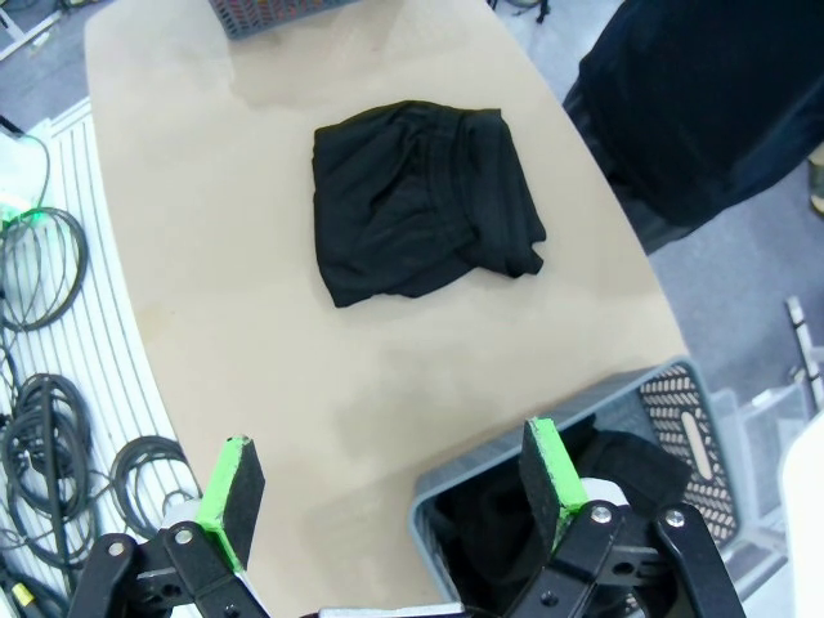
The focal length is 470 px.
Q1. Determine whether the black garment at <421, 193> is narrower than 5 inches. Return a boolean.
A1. false

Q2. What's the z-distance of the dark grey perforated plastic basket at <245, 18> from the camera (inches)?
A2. 20.3

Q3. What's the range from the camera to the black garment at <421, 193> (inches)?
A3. 19.1

